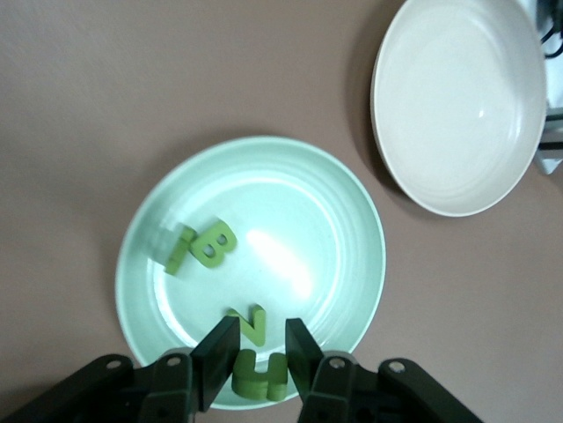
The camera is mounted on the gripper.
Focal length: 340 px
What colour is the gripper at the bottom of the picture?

The gripper is black.

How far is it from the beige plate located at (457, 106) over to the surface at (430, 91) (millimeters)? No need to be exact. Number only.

36

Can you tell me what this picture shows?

A black robot gripper reaches over a pale green plate holding several green letter-shaped pieces, with an off-white dish nearby on a brownish-grey surface.

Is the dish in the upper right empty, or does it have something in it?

Empty

